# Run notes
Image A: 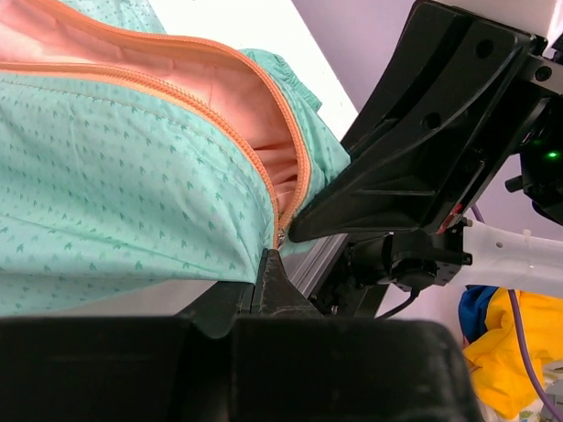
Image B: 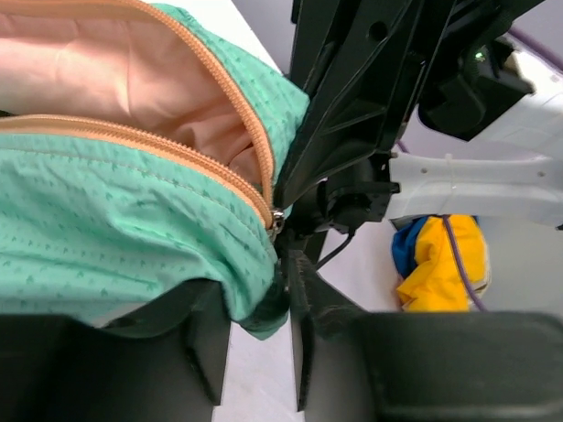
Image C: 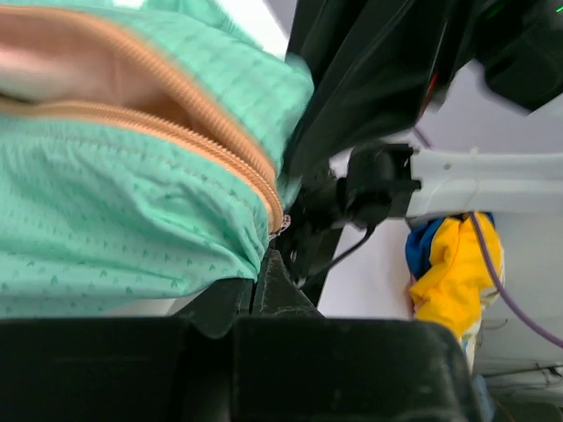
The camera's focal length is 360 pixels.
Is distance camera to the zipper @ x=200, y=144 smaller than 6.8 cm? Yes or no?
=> No.
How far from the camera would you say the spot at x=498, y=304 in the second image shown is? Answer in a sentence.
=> The range from the camera to the spot at x=498, y=304 in the second image shown is 102.8 cm.
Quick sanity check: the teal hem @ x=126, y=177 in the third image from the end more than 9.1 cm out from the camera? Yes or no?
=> Yes.
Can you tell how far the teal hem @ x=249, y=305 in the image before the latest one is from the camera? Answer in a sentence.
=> The distance between the lens and the teal hem @ x=249, y=305 in the image before the latest one is 12.4 cm.
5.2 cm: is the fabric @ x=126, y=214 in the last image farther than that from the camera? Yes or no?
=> Yes.
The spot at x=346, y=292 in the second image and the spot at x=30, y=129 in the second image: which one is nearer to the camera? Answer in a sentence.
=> For the spot at x=346, y=292 in the second image versus the spot at x=30, y=129 in the second image, closer to the camera is the spot at x=30, y=129 in the second image.
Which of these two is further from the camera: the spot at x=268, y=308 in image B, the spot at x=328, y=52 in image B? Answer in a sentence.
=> Depth comparison of the spot at x=268, y=308 in image B and the spot at x=328, y=52 in image B: the farther is the spot at x=328, y=52 in image B.
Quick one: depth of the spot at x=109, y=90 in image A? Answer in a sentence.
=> The camera is separated from the spot at x=109, y=90 in image A by 13.6 cm.
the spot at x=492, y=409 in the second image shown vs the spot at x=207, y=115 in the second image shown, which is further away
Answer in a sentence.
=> Comparing the spot at x=207, y=115 in the second image shown and the spot at x=492, y=409 in the second image shown, the more distant object is the spot at x=207, y=115 in the second image shown.
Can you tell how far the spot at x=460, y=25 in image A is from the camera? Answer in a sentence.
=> The distance between the camera and the spot at x=460, y=25 in image A comes out to 15.5 cm.
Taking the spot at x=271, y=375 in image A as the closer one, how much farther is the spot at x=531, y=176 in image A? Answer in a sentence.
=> The spot at x=531, y=176 in image A sits deeper in the scene than the spot at x=271, y=375 in image A, by 21.3 cm.
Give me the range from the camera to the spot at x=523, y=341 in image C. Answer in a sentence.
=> From the look of it, the spot at x=523, y=341 in image C is 205.5 cm from the camera.
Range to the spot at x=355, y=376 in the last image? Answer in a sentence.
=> In camera coordinates, the spot at x=355, y=376 in the last image has a depth of 3.1 cm.
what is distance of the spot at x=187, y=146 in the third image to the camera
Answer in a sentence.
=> The picture puts the spot at x=187, y=146 in the third image at a depth of 11.1 cm.
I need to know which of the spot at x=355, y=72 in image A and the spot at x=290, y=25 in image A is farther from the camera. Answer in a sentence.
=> From the camera's viewpoint, the farther of the spot at x=355, y=72 in image A and the spot at x=290, y=25 in image A is the spot at x=355, y=72 in image A.
